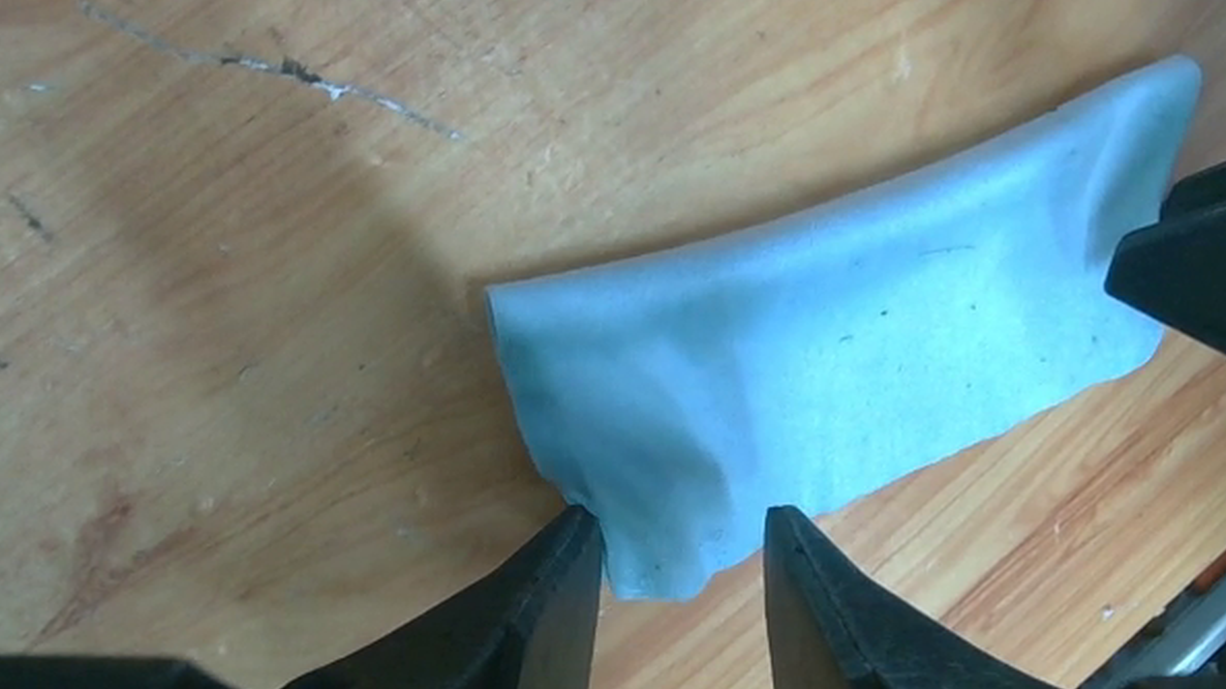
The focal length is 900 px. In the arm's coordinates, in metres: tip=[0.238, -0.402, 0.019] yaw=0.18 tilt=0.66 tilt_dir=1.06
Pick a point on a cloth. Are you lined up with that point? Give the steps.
Cloth: pixel (823, 375)
Spot straight below the gripper: (664, 502)
Offset right in the image ~ 0.032 m
Offset up in the image ~ 0.019 m
Image right, in the arm's axes = (cos(yaw), sin(yaw)) = (cos(0.18), sin(0.18)) = (0.984, 0.179)
Image up, in the arm's axes = (-sin(yaw), cos(yaw)) = (-0.179, 0.984)
Move = offset right * image right + offset up * image up = 0.032 * (0.984, 0.179) + 0.019 * (-0.179, 0.984) = (0.028, 0.024) m
Target = tip + move = (0.238, -0.402) + (0.028, 0.024) = (0.266, -0.378) m
Length of the move = sqrt(0.028**2 + 0.024**2) = 0.037 m
Lined up (within 0.02 m)? 0.037 >= 0.02, so no
